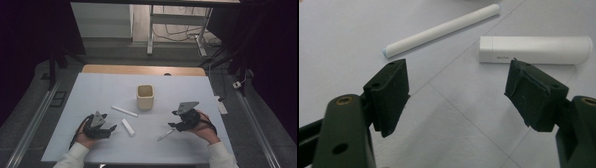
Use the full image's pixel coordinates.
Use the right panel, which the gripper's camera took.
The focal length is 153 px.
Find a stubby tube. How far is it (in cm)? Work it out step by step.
Pixel: (536, 49)
Opposite edges: (535, 37), (536, 63)
Span in the image = sqrt((536 - 535)**2 + (63 - 37)**2) = 26 px
Actual span ~ 2.4 cm
Depth = focal length * actual span / span in the image = 153 * 2.4 / 26 = 14.1 cm
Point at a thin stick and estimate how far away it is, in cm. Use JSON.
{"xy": [441, 29], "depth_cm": 17.2}
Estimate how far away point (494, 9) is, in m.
0.178
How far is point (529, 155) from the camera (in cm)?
10.8
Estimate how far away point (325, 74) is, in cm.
17.1
